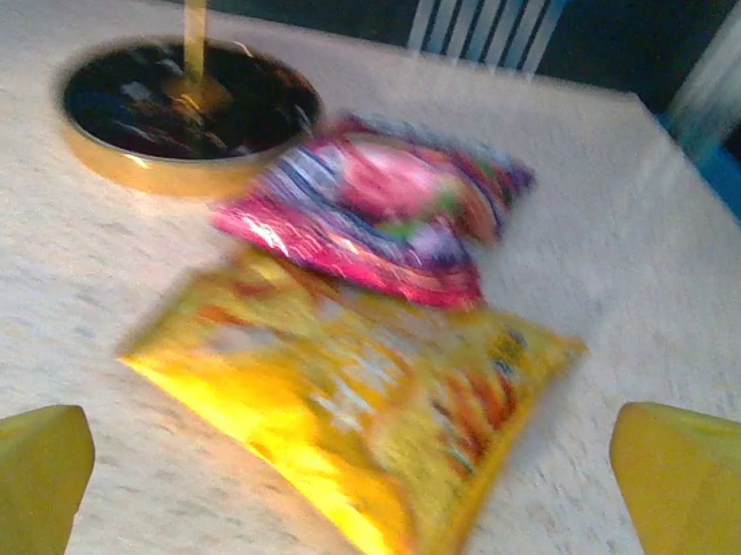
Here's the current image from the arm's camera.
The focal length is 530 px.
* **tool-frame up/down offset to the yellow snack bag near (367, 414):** 56 millimetres down
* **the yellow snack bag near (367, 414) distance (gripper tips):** 83 millimetres
